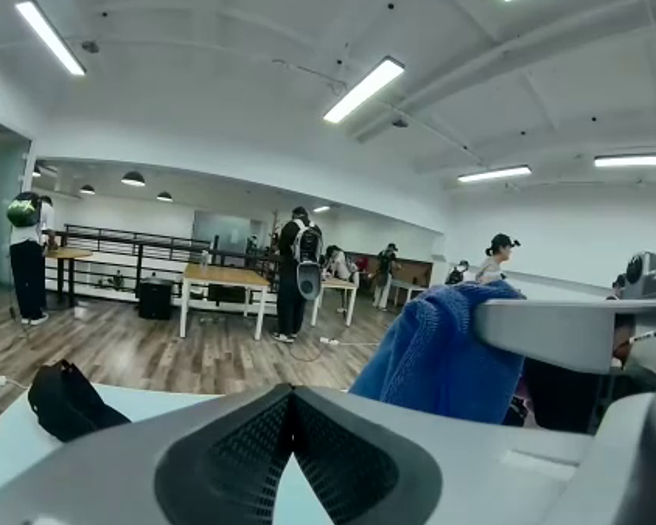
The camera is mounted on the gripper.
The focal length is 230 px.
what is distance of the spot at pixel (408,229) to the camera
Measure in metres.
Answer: 5.495 metres
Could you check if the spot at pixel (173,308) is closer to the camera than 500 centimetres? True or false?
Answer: true
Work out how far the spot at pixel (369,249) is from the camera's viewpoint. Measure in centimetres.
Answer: 575.6 centimetres
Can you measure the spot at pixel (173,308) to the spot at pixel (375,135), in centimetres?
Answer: 426.2 centimetres
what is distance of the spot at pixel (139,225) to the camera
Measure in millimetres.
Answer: 4442 millimetres
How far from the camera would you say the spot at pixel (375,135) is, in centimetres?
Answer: 374.7 centimetres
